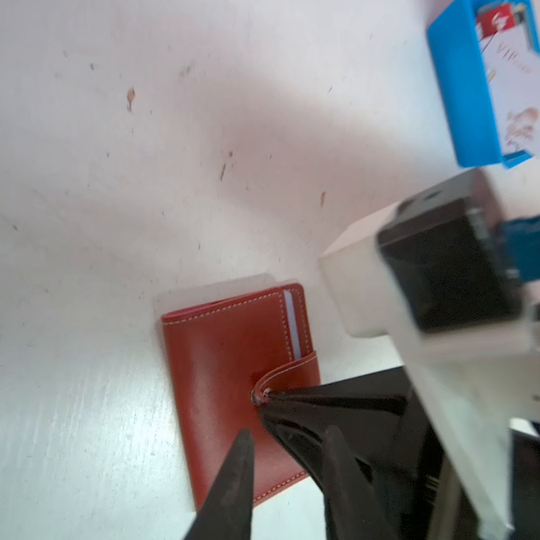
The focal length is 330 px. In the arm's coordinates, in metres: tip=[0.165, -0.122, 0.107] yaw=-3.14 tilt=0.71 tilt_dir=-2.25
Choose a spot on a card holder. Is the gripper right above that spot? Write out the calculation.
Card holder: at (241, 352)
Spot straight below the gripper: (201, 373)
Offset right in the image ≈ 0.022 m
Offset up in the image ≈ 0.008 m
Image right, in the arm's axes = (cos(yaw), sin(yaw)) = (cos(-3.14), sin(-3.14)) = (-1.000, -0.002)
Image up, in the arm's axes = (-sin(yaw), cos(yaw)) = (0.002, -1.000)
Move = offset right × image right + offset up × image up = 0.022 × (-1.000, -0.002) + 0.008 × (0.002, -1.000) = (-0.022, -0.008) m
New position = tip + move = (0.165, -0.122) + (-0.022, -0.008) = (0.143, -0.130) m
Distance to move = √((-0.022)² + (-0.008)²) = 0.023 m
Lined up (within 0.02 m)? 0.023 ≥ 0.02, so no
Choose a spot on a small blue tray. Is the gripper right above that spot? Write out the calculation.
Small blue tray: at (453, 39)
Spot straight below the gripper: (201, 373)
Offset right in the image ≈ 0.180 m
Offset up in the image ≈ 0.217 m
Image right, in the arm's axes = (cos(yaw), sin(yaw)) = (cos(-3.14), sin(-3.14)) = (-1.000, -0.002)
Image up, in the arm's axes = (-sin(yaw), cos(yaw)) = (0.002, -1.000)
Move = offset right × image right + offset up × image up = 0.180 × (-1.000, -0.002) + 0.217 × (0.002, -1.000) = (-0.180, -0.217) m
New position = tip + move = (0.165, -0.122) + (-0.180, -0.217) = (-0.015, -0.339) m
Distance to move = √((-0.180)² + (-0.217)²) = 0.282 m
Lined up (within 0.02 m)? 0.282 ≥ 0.02, so no
